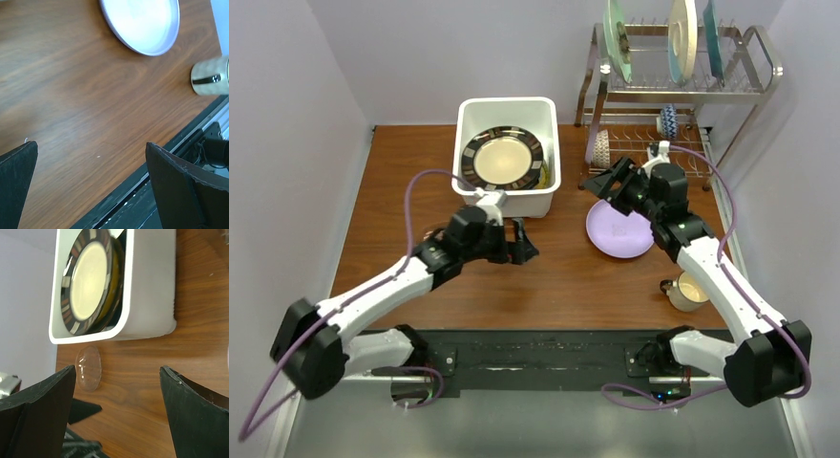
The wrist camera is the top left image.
How far should I advance the hand so its fingertips are level with the cream mug at <217, 73>? Answer in a sentence.
Depth-wise, along the approach, the cream mug at <217, 73> lies in front of the fingers by 0.250 m.
What's the horizontal offset of the cream mug at <217, 73> from the tool tip in this view? Answer in a sentence.
Seen from the wrist camera, the cream mug at <217, 73> is offset from the fingertips by 0.261 m to the right.
